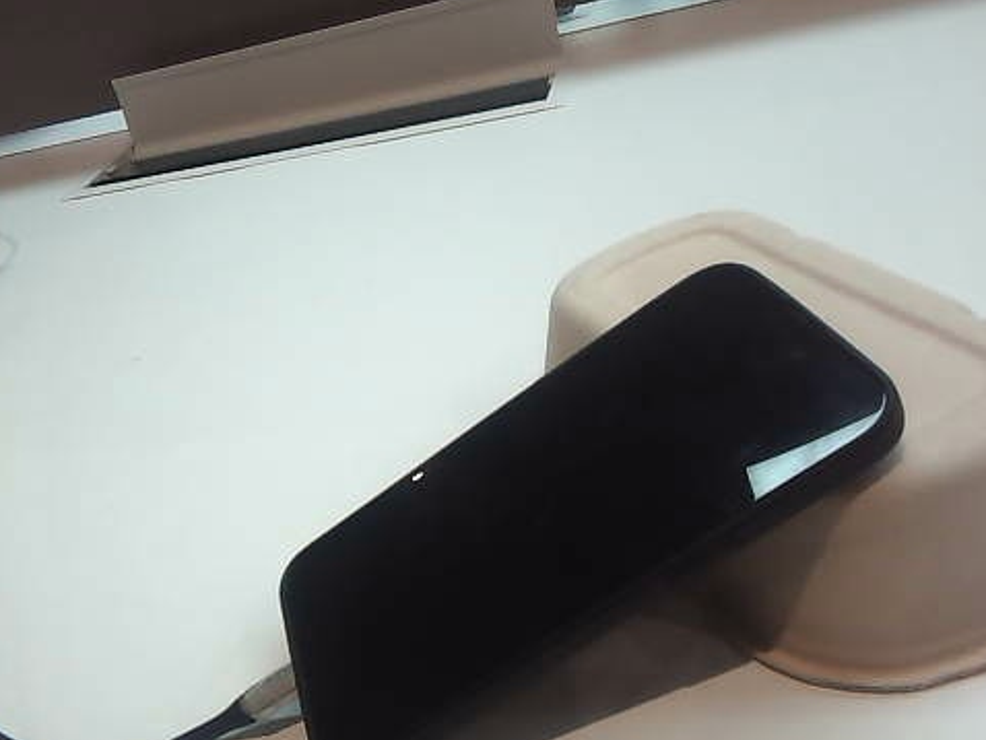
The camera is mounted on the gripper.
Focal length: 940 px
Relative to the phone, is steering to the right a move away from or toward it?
toward
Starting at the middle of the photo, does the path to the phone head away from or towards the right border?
towards
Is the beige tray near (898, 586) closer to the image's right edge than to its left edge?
yes
